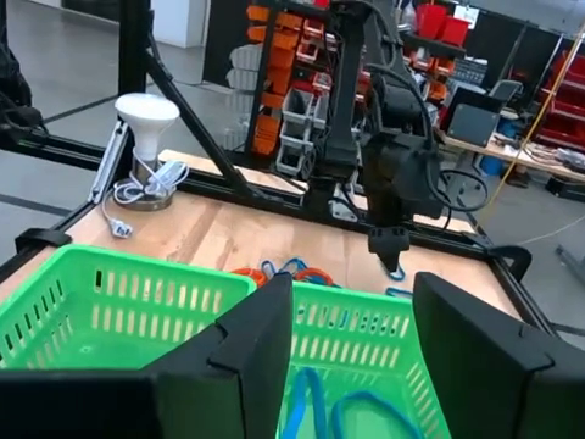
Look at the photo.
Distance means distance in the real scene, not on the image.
The distance separating point (441,54) and point (316,66) is roughly 76 cm.
Point (316,194) lies at roughly 75 cm from the camera.
Of point (441,54) and point (316,66), the one sitting further away is point (316,66).
The actual distance between point (563,240) and point (452,134) is close to 192 cm.
